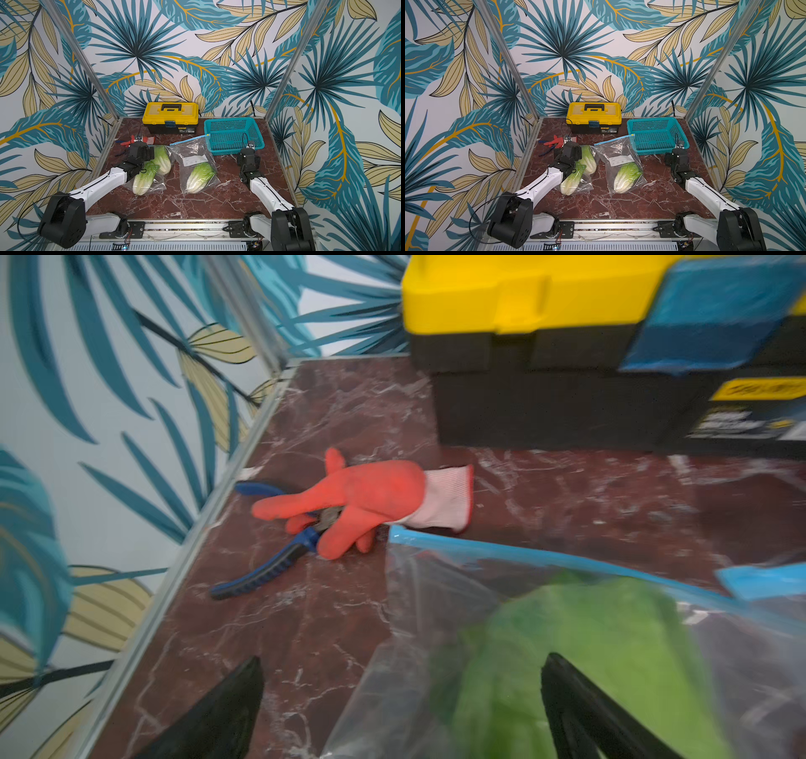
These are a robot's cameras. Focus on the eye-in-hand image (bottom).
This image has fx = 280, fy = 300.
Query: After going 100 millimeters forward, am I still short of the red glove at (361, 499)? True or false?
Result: True
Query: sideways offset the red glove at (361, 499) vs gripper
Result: Left by 36 millimeters
